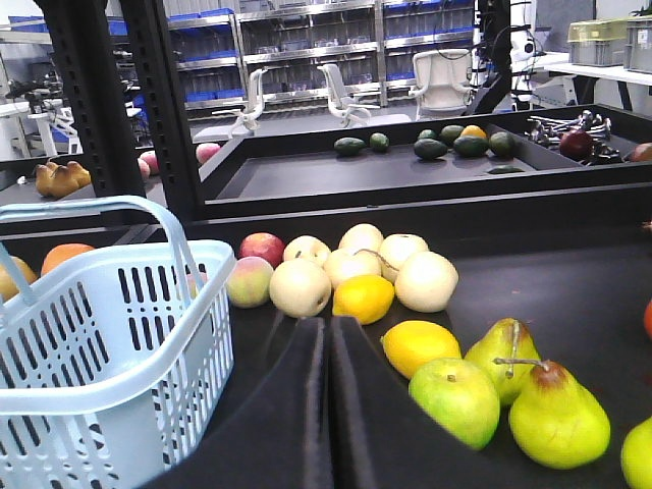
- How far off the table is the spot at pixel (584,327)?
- around 0.0 cm
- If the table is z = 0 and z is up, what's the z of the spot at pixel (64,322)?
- around 11.6 cm
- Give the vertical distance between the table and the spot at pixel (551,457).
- around 3.6 cm
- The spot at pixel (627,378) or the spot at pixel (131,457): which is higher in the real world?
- the spot at pixel (131,457)
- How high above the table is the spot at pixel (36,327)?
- around 13.4 cm
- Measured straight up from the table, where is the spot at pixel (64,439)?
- around 12.5 cm
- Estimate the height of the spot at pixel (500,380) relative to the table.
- around 5.3 cm
